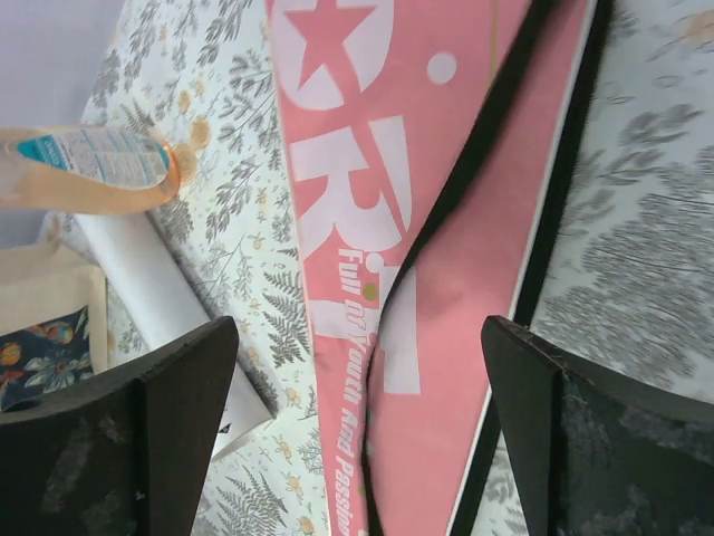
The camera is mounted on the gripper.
Query: How far forward is the black strap @ (502, 95), measured from the fingertips along where the gripper points (cm)?
Result: 13.4
Query: How far should you strafe to line up with the black strap @ (502, 95) (cm)?
Result: 7.5 to the right
Query: how far ahead of the gripper tips is the pink cover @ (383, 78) along its axis
Give it in cm.
Result: 16.8
Query: Forward gap along the approach axis between gripper tips and the smooth rigid white tube @ (164, 309) (cm)?
Result: 15.7
Query: Left or right of the gripper: the pink cover?
Result: right
Query: Need to know: does aligning with the smooth rigid white tube @ (164, 309) require a leftward move of the jaws? Yes or no?
Result: Yes
